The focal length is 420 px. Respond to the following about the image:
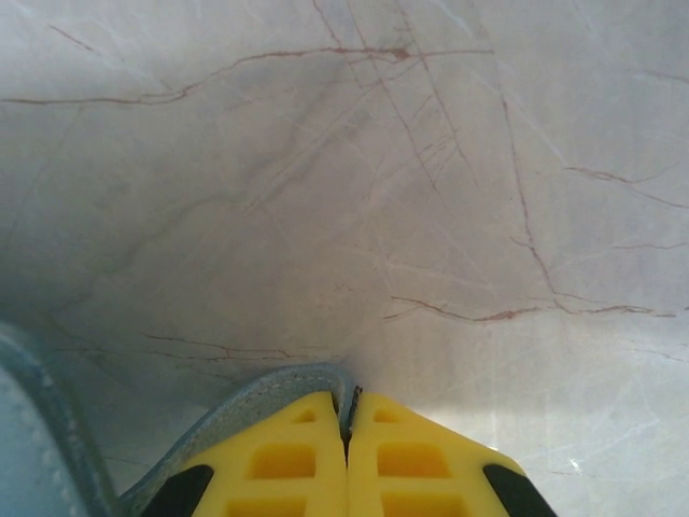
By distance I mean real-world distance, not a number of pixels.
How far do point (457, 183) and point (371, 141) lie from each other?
0.056ft

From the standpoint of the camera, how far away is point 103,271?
8.5cm

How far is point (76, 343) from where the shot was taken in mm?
93

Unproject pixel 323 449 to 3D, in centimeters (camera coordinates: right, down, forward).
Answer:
(-0.3, 3.0, 6.7)

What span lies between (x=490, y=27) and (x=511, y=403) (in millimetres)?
77

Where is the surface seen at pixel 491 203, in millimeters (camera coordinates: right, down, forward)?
(28, -10, 77)

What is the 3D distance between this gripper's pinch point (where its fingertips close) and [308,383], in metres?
0.011

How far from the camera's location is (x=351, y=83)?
6.9 centimetres

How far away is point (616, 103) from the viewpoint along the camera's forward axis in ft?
0.225

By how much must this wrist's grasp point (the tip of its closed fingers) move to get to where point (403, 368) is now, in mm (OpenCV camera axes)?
(13, -11, 0)

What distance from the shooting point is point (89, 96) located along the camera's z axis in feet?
0.232

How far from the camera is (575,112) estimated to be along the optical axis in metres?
0.069

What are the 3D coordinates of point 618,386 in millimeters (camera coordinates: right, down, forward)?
(62, 28, 94)

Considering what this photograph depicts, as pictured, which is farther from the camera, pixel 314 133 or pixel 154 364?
pixel 154 364

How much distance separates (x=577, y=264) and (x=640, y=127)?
2.6 centimetres

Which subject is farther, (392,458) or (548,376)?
(548,376)

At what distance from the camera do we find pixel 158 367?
95mm

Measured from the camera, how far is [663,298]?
8.4 centimetres

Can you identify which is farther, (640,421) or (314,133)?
(640,421)

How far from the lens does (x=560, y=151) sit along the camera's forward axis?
0.237 ft

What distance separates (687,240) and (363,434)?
7.0 centimetres

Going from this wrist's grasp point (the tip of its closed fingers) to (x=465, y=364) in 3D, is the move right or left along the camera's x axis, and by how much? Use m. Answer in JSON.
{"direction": "right", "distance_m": 0.026}

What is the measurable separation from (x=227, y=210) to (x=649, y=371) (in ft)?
0.314
